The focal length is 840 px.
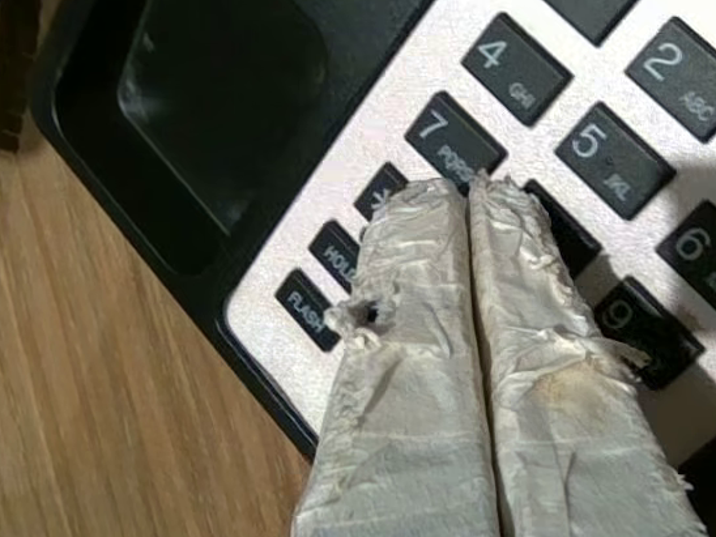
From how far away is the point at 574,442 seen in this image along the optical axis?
0.082 meters

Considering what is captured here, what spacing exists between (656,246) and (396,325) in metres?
0.044

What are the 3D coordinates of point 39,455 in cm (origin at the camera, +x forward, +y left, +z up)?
(23.2, 8.6, -5.1)

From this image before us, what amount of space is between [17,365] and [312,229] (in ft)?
0.408

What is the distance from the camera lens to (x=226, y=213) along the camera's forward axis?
6.71 inches

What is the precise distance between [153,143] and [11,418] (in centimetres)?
10.3

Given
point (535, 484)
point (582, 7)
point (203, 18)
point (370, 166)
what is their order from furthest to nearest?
point (203, 18), point (370, 166), point (582, 7), point (535, 484)

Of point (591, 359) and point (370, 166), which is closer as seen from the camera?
point (591, 359)

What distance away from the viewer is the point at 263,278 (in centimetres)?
15.7

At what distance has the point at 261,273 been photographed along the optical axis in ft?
0.517

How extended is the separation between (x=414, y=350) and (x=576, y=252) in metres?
0.042

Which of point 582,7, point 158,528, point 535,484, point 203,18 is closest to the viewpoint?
point 535,484

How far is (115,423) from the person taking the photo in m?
0.220

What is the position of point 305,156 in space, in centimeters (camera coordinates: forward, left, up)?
(14.8, 0.9, 1.9)

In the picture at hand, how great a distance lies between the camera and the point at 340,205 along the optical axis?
145mm

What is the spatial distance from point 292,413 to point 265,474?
46 millimetres

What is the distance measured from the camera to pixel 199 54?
16.5 cm

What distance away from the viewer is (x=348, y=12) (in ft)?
0.450

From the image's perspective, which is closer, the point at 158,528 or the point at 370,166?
the point at 370,166

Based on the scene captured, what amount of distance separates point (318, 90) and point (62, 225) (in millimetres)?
104

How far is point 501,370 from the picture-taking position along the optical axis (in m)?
0.092

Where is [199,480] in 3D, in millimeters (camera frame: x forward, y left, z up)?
(209, 39, -52)

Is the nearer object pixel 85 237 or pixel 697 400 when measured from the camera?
pixel 697 400
